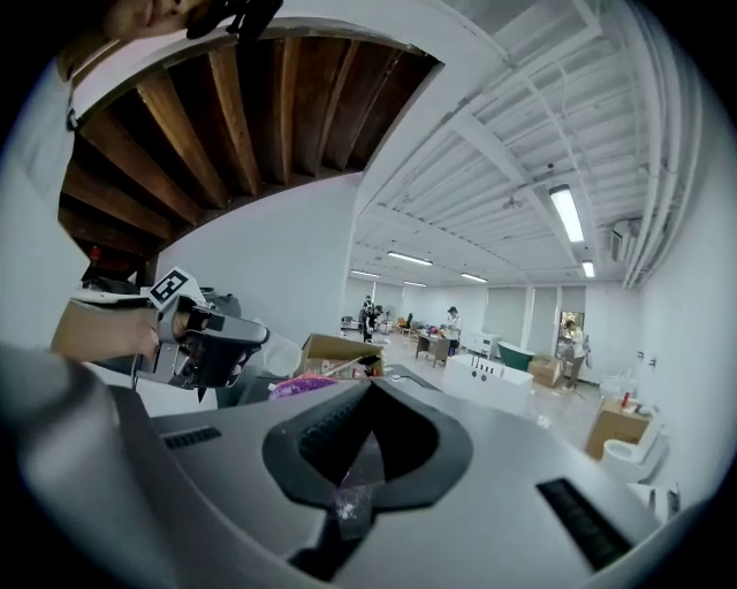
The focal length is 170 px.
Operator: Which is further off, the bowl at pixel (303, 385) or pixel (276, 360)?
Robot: bowl at pixel (303, 385)
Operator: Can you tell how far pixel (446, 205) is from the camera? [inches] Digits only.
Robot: 83.7
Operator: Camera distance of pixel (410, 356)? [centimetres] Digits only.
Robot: 480.4
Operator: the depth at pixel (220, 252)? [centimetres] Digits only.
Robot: 114.7
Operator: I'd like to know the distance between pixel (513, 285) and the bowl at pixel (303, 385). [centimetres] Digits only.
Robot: 632.1
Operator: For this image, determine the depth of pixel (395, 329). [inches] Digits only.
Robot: 245.6
